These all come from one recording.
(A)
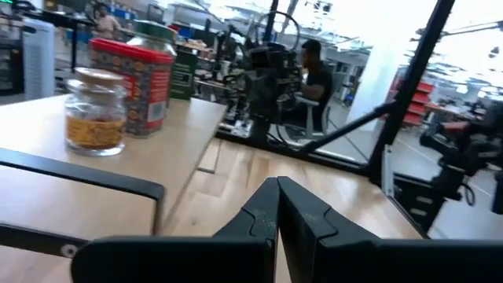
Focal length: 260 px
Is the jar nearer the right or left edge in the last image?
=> Left.
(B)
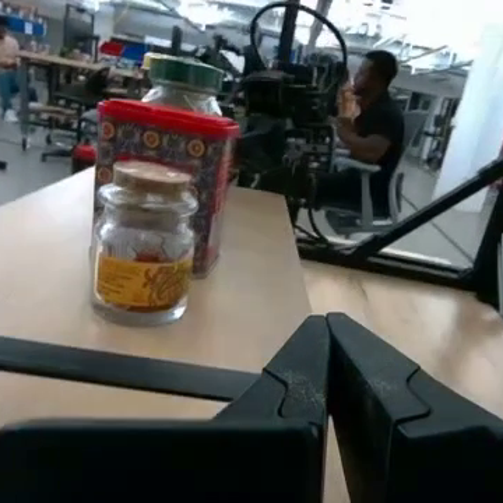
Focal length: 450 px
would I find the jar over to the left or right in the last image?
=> Left.
